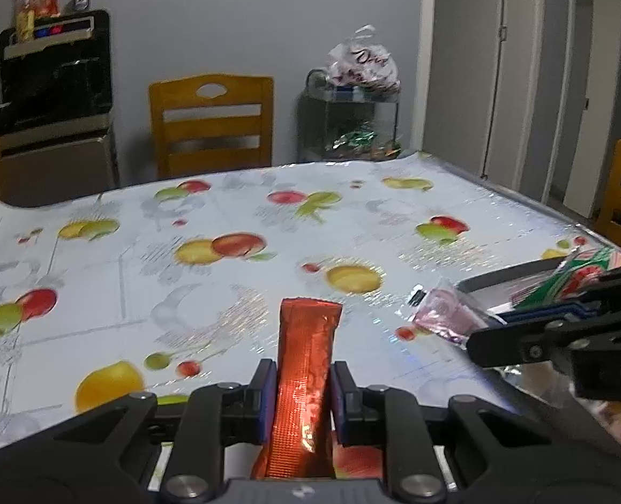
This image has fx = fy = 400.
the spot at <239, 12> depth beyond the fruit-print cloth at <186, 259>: 840 mm
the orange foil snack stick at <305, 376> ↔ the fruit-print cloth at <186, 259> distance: 292 mm
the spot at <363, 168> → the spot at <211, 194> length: 293 mm
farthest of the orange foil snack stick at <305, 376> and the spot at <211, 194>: the spot at <211, 194>
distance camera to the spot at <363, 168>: 726 mm
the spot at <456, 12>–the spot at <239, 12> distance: 1738 mm
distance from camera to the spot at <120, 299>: 338 mm
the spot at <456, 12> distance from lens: 2215 mm
